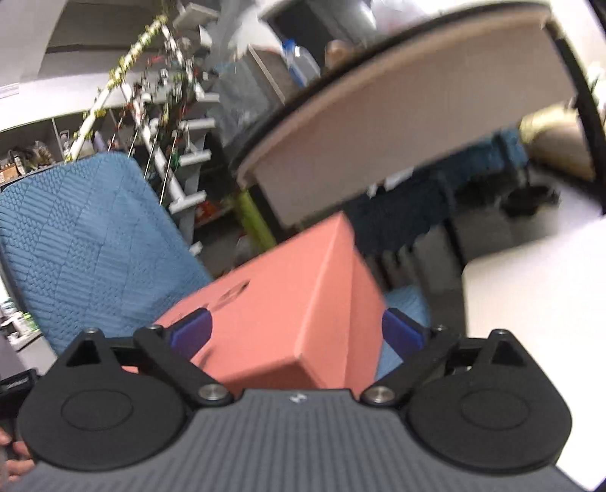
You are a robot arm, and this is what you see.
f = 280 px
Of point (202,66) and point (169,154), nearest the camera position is point (169,154).
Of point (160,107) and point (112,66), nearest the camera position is point (160,107).
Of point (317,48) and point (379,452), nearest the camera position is point (379,452).
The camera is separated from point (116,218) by 0.48m.
